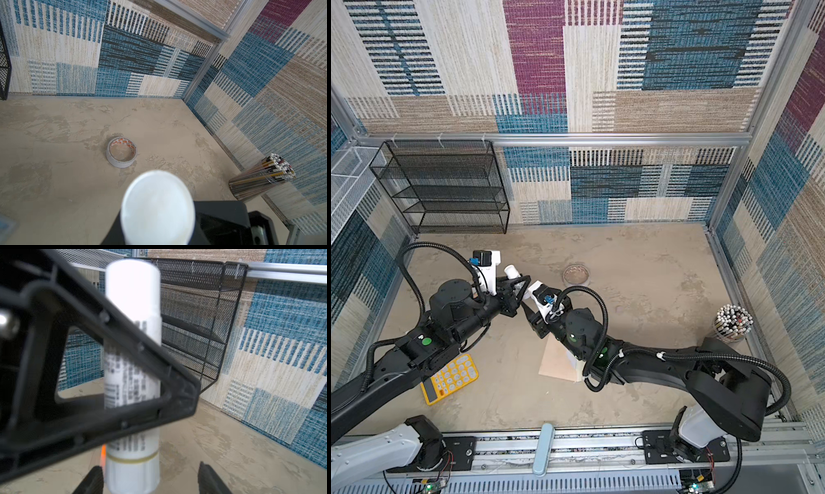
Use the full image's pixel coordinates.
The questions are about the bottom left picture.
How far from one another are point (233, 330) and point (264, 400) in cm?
21.0

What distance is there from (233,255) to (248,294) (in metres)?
0.105

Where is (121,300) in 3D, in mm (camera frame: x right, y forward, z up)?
(-17, 70, 26)

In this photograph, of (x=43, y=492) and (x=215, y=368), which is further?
(x=215, y=368)

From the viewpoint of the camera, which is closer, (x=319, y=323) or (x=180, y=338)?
(x=319, y=323)

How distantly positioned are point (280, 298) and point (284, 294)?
1.2 cm

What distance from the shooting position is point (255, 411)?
0.552 m

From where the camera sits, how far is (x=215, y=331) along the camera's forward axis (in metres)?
0.536

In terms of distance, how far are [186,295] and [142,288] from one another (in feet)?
1.882

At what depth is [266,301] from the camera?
47.6 cm

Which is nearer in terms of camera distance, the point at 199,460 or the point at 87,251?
the point at 199,460

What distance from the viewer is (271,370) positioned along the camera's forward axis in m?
0.507

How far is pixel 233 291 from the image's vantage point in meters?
0.468

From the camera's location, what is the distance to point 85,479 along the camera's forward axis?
0.254 ft

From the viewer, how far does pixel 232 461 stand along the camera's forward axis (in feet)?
1.366

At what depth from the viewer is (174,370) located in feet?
0.233

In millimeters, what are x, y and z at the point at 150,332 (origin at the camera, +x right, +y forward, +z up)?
(-6, 72, 15)

